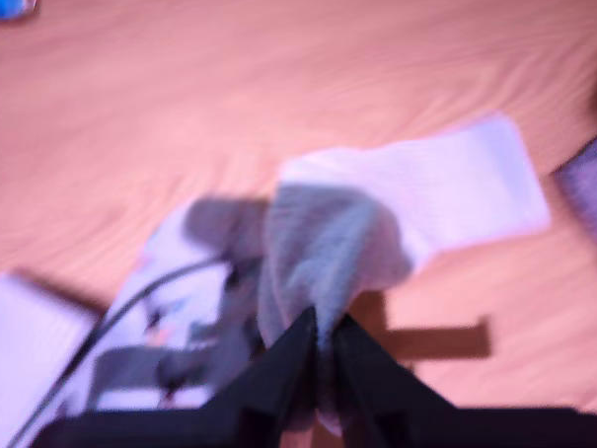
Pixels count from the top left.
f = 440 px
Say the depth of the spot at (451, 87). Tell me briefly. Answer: The distance between the lens and the spot at (451, 87) is 27.8 centimeters.
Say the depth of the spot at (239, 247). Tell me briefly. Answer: The distance between the lens and the spot at (239, 247) is 23.0 centimeters.
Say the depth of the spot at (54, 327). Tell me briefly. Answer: The distance between the lens and the spot at (54, 327) is 20.5 centimeters.
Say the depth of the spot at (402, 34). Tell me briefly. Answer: The distance between the lens and the spot at (402, 34) is 29.0 centimeters.
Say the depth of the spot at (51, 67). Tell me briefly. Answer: The distance between the lens and the spot at (51, 67) is 27.6 centimeters.
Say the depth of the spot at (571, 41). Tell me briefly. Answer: The distance between the lens and the spot at (571, 41) is 29.1 centimeters.
